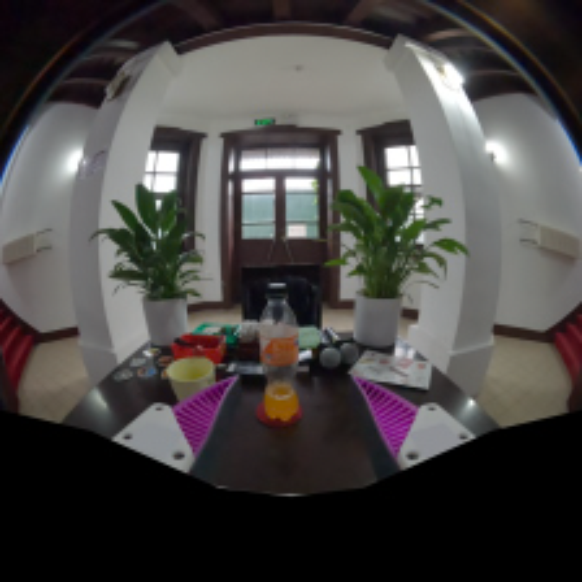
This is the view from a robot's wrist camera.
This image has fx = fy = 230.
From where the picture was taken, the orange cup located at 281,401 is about 0.35 m away.
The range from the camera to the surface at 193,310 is 3.49 m.
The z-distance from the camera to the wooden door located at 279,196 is 3.57 m.
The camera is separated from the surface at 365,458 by 0.26 m.
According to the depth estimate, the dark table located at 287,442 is 0.31 m from the camera.
